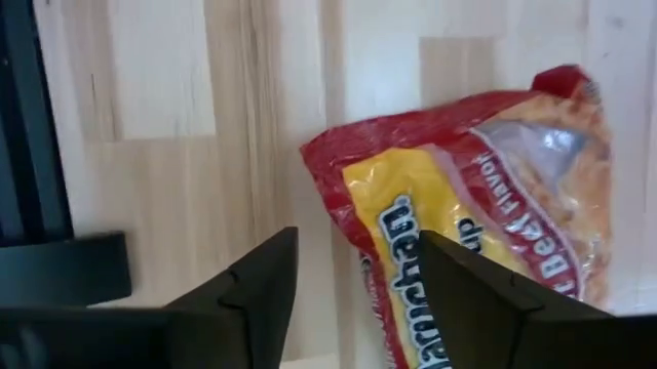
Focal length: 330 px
In the depth comparison of the surface at 435,211 and the surface at 465,278, the closer one is the surface at 465,278.
The camera's distance to the surface at 454,64 comes out to 15 centimetres.
Of the surface at 350,106 and the surface at 496,209, the more remote from the camera is the surface at 350,106.
The camera's distance to the surface at 505,100 comes out to 12 centimetres.
